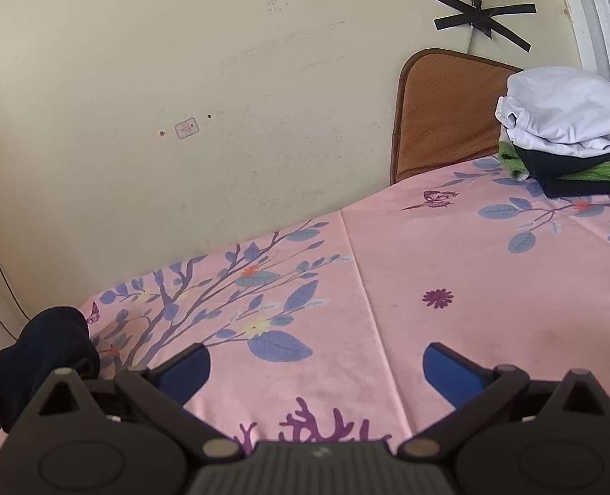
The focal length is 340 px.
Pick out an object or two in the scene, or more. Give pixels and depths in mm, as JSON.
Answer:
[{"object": "sheet", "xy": [471, 273], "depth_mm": 280}, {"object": "mat", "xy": [444, 113], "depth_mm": 470}]

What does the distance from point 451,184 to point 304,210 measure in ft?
0.76

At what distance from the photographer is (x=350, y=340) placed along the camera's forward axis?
26.7cm

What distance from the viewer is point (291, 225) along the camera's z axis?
1.795 feet

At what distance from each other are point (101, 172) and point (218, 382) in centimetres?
41.0

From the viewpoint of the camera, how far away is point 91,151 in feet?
1.51

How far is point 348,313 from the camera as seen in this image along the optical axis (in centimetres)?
30.0

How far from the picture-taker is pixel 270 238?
52.9cm

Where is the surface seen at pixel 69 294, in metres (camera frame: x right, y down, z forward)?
(-0.479, 0.089, 0.561)

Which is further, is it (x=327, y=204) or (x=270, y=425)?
(x=327, y=204)

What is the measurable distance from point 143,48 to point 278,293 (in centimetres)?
41.8

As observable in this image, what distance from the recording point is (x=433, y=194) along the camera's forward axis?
17.24 inches

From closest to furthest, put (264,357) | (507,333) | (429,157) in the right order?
(507,333) → (264,357) → (429,157)

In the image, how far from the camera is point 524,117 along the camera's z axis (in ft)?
0.95

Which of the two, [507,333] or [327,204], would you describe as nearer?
[507,333]

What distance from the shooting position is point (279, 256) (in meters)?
0.47

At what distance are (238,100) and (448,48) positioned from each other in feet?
1.11

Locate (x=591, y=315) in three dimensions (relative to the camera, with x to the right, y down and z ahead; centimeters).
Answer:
(21.1, 4.8, 17.9)
